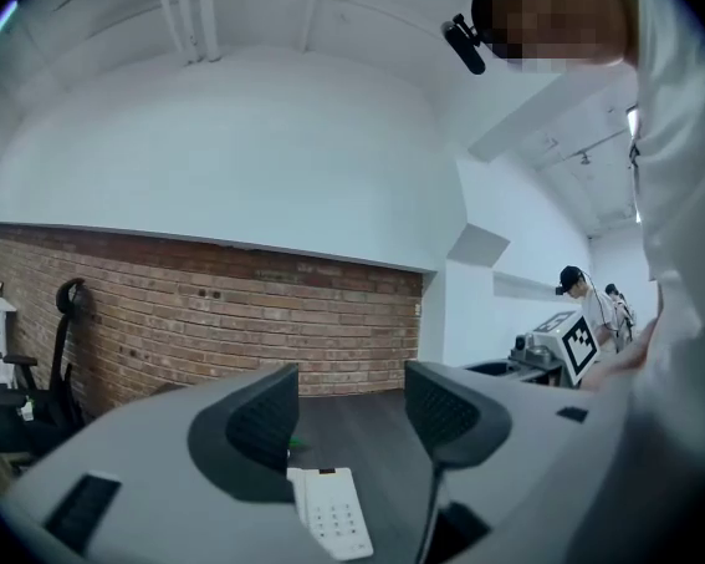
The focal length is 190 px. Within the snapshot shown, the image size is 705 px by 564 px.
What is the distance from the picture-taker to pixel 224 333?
0.737m

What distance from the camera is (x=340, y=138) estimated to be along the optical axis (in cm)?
84.1

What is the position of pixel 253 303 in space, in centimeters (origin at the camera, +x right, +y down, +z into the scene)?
(-45.0, 10.0, 79.0)

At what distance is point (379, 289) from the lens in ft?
3.232

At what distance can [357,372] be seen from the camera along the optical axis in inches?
35.85

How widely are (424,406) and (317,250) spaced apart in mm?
736

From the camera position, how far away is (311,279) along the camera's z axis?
0.882 m

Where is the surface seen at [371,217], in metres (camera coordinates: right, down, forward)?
(0.089, -0.306, 0.853)

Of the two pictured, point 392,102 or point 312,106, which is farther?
point 392,102

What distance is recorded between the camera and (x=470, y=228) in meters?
0.782

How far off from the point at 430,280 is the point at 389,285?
0.769 feet

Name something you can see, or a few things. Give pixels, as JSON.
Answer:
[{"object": "telephone", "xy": [330, 513]}]

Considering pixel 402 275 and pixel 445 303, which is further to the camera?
pixel 402 275

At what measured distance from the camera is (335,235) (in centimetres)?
79.2

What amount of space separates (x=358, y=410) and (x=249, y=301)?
68.2cm

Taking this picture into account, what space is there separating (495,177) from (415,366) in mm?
1386

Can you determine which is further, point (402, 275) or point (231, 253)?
point (402, 275)

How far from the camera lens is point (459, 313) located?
89.4 centimetres
